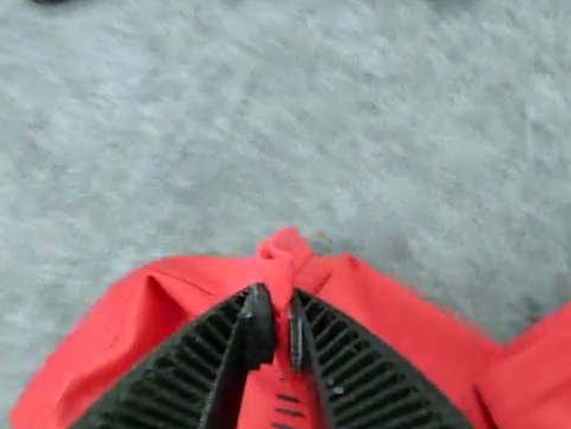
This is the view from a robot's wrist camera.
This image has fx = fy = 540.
The range from the camera to the red shirt seen at <439, 332> is 18.5 cm.
Going straight from the surface at <127, 200> to the red shirt seen at <439, 332> covers 12.9 cm.
The surface at <484, 373> lies at roughly 18.4 cm from the camera.
The surface at <274, 43> appears at a camera distance of 23.0 cm.
The vector from the surface at <337, 154> to the surface at <529, 104> has a length of 8.3 cm.
